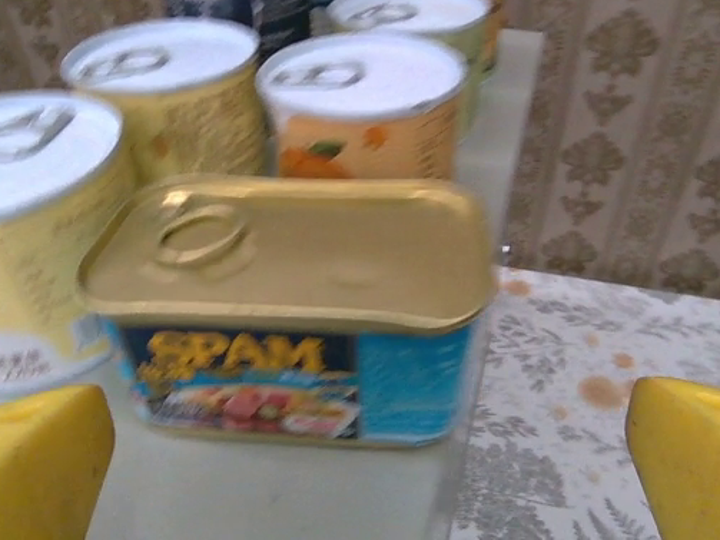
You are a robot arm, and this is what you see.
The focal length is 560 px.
Question: Distance from the end of the fingers to the flat gold-lidded tin at pixel (x=295, y=311), please.
Answer: I'd put it at 36 mm.

